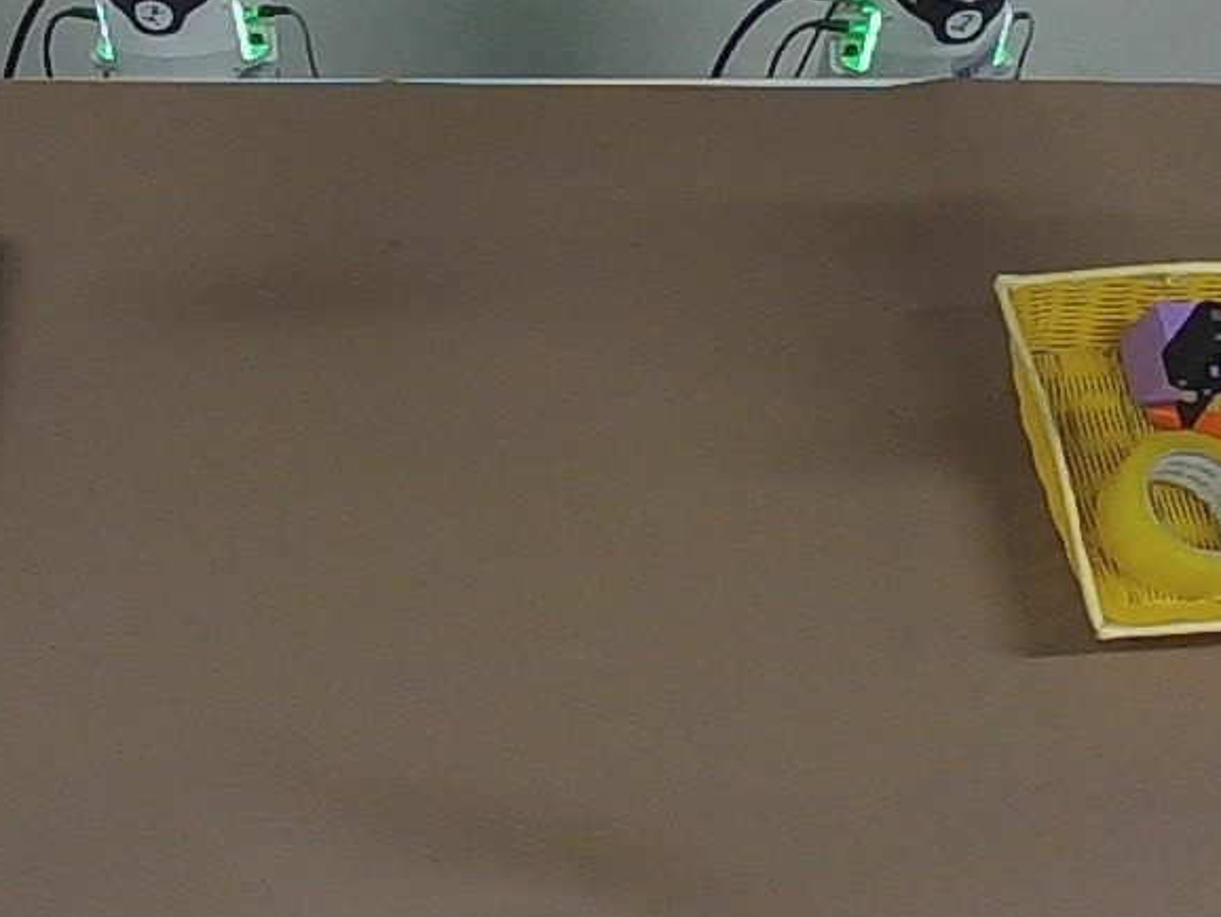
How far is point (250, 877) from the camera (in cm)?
82.1
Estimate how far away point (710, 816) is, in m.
0.84
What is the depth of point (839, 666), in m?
0.91
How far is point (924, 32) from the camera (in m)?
1.33
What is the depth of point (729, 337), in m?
1.08
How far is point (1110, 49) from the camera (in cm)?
205.7
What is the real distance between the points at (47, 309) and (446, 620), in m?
0.44
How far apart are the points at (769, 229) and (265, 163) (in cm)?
46.0
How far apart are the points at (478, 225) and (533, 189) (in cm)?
6.6
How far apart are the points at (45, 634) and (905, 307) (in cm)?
72.4
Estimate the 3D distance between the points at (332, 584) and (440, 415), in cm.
16.2
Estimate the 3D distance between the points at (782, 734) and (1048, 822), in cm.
17.7
